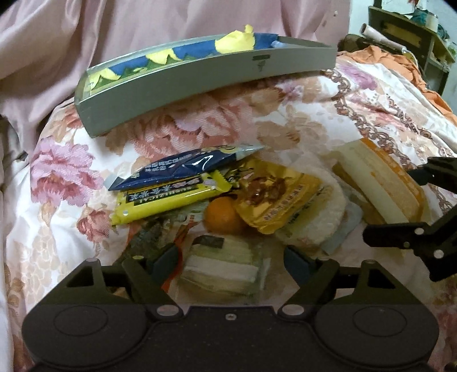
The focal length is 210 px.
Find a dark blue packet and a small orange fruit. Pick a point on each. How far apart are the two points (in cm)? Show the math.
Dark blue packet: pixel (183, 169), depth ≈ 20.0 cm
Small orange fruit: pixel (221, 216), depth ≈ 16.8 cm
Difference across the image ≈ 5.7 cm
Depth difference = 20.0 - 16.8 = 3.2 cm
Distance = √(difference across the image² + depth difference²) = √(5.7² + 3.2²) = 6.5 cm
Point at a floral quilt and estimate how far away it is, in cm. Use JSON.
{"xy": [328, 120], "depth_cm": 28.8}
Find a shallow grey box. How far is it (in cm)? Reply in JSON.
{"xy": [200, 77], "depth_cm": 17.1}
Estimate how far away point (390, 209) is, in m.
0.152
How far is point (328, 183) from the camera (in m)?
0.169
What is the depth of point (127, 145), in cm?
21.3
